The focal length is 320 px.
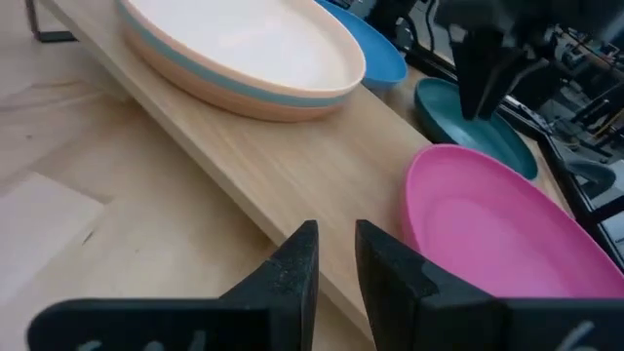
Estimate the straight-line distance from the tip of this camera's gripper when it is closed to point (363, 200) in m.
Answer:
0.095

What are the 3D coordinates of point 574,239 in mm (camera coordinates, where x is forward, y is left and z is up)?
(238, -200, -47)

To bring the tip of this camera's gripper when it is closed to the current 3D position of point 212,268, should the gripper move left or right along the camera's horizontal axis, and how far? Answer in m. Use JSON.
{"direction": "left", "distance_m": 0.068}

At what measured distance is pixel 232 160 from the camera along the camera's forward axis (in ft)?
0.577

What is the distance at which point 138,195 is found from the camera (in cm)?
18.9

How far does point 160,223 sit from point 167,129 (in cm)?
5.5

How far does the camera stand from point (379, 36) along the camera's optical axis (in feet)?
1.565

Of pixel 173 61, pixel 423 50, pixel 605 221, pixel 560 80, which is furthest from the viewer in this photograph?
pixel 560 80

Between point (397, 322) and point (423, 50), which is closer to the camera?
point (397, 322)

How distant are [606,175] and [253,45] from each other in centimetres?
59.3

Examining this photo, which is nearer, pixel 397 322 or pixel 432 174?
pixel 397 322

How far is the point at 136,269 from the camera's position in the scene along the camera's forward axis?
163 mm

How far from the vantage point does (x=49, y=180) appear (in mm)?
172

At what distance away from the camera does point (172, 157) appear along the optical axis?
21.6cm

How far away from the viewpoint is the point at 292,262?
0.238 feet

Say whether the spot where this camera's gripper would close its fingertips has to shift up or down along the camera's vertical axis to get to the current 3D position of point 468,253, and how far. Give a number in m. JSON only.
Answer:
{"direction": "down", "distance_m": 0.034}

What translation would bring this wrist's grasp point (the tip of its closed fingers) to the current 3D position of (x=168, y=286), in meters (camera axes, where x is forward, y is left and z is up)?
(0.056, 0.086, -0.039)

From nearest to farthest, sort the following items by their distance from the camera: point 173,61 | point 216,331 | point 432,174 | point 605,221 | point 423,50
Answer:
point 216,331
point 173,61
point 432,174
point 605,221
point 423,50

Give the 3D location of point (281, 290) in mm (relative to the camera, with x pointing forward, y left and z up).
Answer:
(61, 6, -22)

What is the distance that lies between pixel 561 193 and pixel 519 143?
0.372 feet

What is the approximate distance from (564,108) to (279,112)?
4.219 metres

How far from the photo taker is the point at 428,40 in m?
0.575

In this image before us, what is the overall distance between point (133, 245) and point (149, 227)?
1.3 centimetres

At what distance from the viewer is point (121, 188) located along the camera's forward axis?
7.35 inches

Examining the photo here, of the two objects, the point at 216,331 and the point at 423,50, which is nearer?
the point at 216,331

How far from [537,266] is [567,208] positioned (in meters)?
0.291

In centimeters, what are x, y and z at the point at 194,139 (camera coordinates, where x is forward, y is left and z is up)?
(17.2, 6.4, 2.0)
